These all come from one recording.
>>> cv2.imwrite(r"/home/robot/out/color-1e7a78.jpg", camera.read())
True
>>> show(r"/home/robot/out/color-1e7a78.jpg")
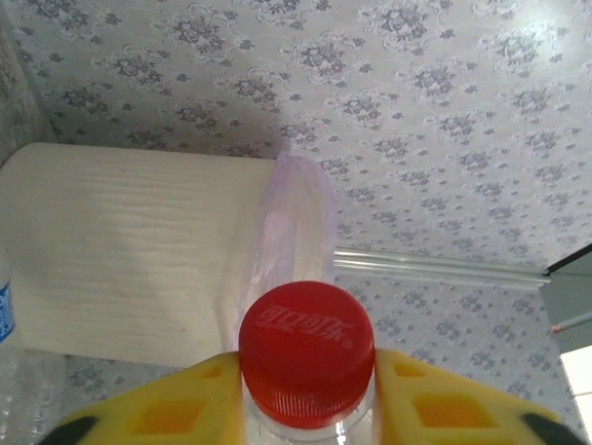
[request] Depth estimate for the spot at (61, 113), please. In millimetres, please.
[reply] 491
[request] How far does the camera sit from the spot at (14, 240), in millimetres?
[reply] 341
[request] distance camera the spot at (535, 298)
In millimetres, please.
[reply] 888
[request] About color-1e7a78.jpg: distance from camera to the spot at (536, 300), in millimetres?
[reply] 886
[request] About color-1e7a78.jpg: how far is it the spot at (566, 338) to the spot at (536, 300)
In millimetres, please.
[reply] 1798
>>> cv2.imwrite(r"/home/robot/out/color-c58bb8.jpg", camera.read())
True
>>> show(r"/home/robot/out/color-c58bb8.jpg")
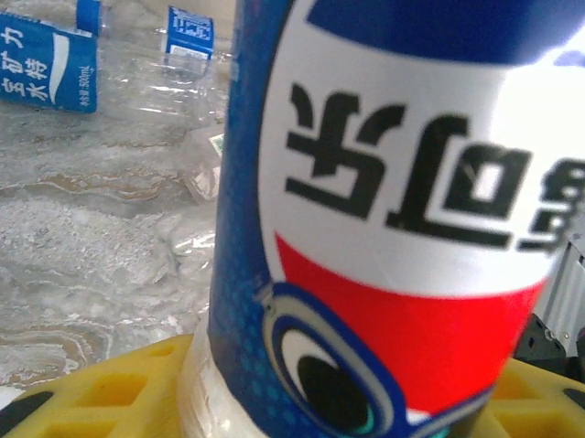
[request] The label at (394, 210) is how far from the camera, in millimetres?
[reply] 43
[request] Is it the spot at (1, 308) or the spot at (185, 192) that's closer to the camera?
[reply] spot at (1, 308)
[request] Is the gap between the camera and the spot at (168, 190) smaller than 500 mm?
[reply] Yes
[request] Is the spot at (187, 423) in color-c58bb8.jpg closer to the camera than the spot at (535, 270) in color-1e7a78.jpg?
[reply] Yes
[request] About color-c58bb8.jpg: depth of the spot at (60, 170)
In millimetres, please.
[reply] 283
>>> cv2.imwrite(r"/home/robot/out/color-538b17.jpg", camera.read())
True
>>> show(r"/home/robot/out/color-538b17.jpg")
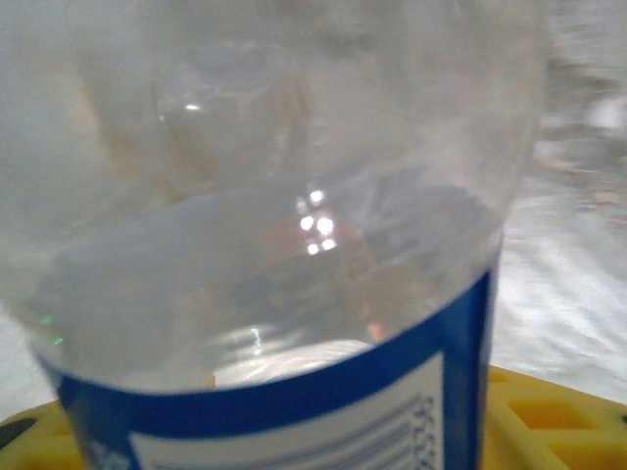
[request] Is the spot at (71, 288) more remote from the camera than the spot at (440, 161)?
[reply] No
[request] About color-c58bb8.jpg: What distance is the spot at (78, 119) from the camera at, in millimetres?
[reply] 306
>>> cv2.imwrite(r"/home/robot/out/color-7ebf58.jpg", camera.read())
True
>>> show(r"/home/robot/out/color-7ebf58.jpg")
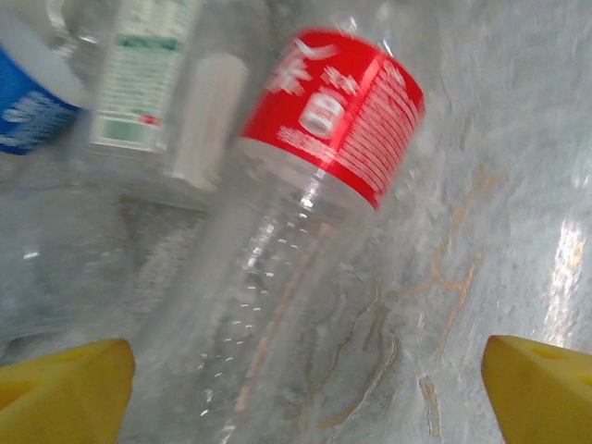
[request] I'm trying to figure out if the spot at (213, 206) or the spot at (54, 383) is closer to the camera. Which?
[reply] spot at (54, 383)
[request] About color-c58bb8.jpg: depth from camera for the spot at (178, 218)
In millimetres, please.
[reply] 309
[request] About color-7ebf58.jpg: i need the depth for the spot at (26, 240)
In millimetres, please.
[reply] 201
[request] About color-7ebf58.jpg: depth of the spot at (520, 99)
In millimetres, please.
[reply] 168
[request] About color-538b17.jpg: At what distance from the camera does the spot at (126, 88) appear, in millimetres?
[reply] 120
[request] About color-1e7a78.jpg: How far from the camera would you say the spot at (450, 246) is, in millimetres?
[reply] 808
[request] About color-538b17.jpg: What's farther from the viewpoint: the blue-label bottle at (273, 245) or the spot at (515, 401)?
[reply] blue-label bottle at (273, 245)
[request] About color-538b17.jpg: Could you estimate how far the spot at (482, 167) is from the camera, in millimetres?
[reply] 161
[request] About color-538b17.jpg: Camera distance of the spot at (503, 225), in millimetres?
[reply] 169
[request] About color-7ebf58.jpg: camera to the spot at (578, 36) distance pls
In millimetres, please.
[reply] 168
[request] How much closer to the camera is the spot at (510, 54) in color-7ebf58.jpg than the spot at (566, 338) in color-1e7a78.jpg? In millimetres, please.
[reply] 2107
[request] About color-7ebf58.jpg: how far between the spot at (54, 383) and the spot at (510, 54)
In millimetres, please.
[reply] 212
